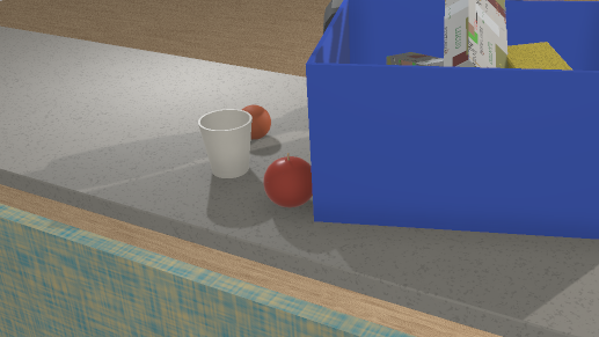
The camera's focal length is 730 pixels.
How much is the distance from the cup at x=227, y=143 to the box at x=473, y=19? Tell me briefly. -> approx 38.4 centimetres
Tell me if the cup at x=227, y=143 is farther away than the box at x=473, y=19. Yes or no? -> Yes.
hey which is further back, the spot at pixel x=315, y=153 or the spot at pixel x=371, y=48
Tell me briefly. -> The spot at pixel x=371, y=48 is the more distant one.
